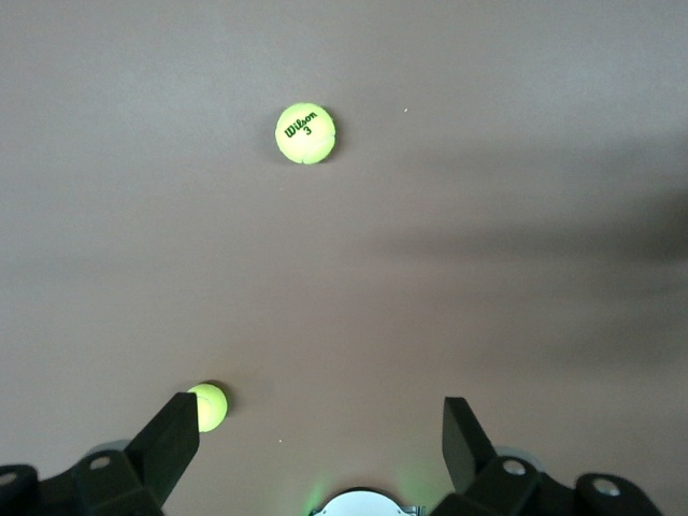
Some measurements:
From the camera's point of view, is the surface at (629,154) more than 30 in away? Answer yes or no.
no
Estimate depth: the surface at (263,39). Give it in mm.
Looks like 484 mm.
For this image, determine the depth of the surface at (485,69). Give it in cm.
Around 48.8 cm.
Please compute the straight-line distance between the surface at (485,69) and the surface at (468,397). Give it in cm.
~45.6 cm
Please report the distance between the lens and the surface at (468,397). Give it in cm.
Maybe 63.2 cm.
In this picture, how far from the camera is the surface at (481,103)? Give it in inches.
Estimated at 19.7 in.
